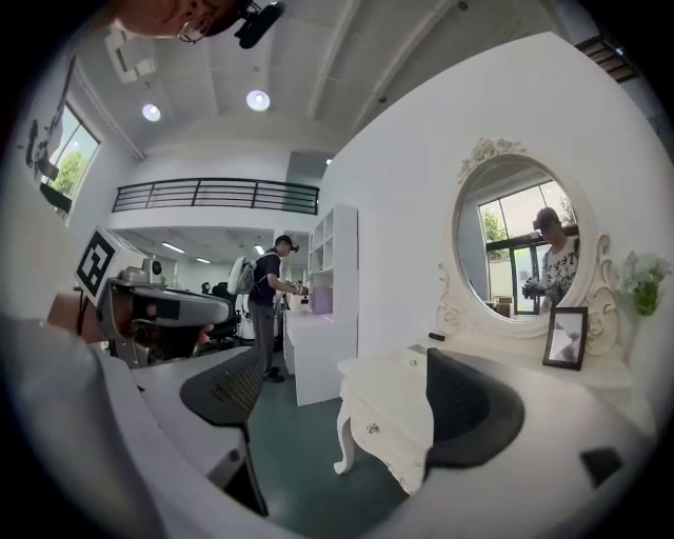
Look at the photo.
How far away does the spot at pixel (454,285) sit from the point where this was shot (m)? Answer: Roughly 0.578 meters from the viewpoint.
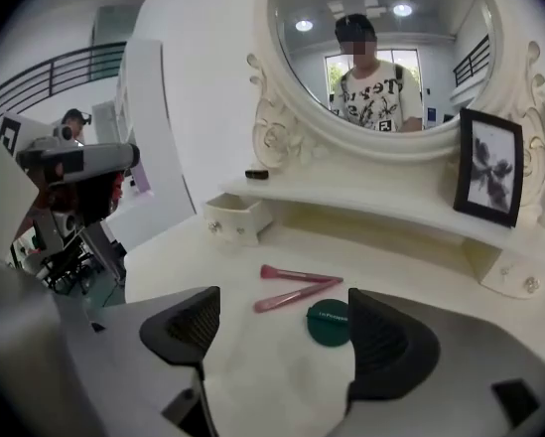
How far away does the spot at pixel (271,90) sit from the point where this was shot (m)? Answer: Roughly 0.284 meters from the viewpoint.
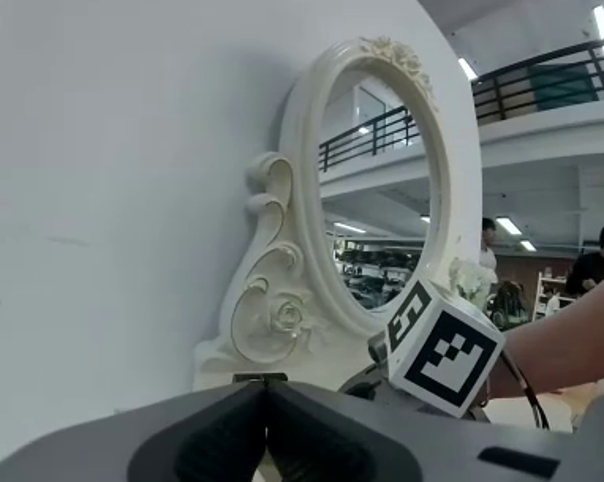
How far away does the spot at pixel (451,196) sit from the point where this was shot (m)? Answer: Roughly 0.651 meters from the viewpoint.
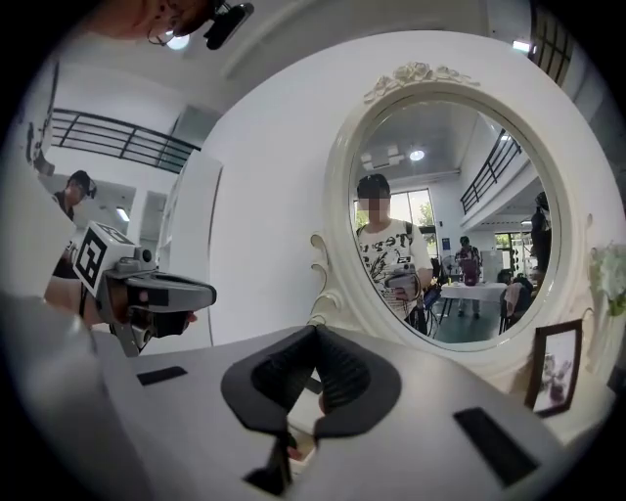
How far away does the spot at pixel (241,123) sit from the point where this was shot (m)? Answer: Roughly 0.954 meters from the viewpoint.
